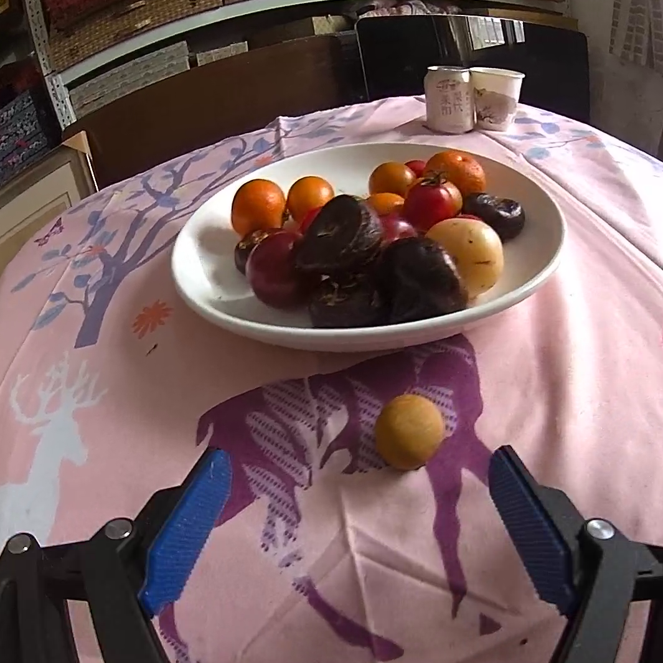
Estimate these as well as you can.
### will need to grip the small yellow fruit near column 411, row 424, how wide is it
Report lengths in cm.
2.6

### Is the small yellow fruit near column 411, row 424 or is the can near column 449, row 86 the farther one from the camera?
can

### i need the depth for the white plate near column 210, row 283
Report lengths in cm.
22.1

